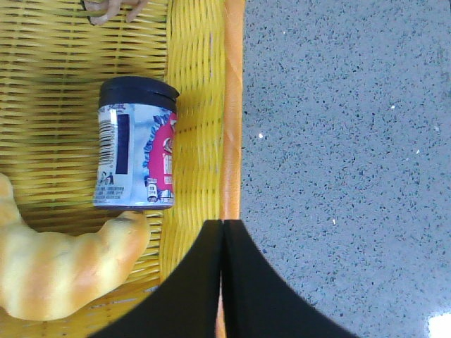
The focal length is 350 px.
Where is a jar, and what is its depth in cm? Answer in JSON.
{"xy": [135, 151], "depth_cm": 20.4}
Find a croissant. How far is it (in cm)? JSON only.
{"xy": [64, 264], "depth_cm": 19.6}
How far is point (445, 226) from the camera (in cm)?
30.9
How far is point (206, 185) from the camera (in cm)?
20.9
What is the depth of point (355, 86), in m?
0.30
